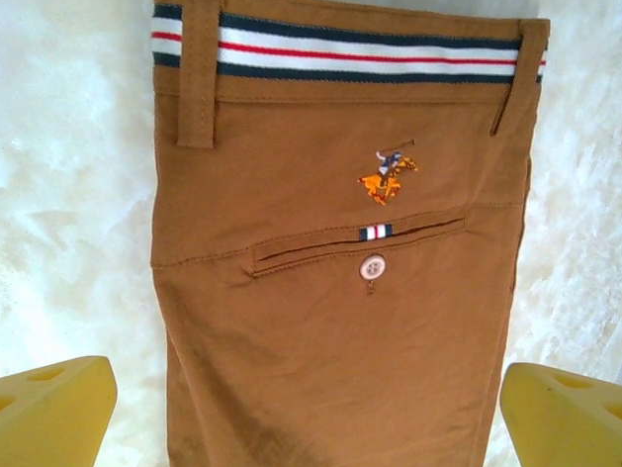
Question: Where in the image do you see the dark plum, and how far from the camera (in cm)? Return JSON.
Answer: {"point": null, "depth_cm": null}

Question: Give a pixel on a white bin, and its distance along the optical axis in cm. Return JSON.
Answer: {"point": null, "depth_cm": null}

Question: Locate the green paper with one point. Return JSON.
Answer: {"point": null}

Question: What distance separates the spot at pixel x=480, y=420 from the waistband at x=362, y=53? I need it in cm. Return JSON.
Answer: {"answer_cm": 29.8}

Question: Locate an embroidered rider logo and estimate the distance from the camera (cm). Return JSON.
Answer: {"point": [389, 179], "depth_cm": 19.5}

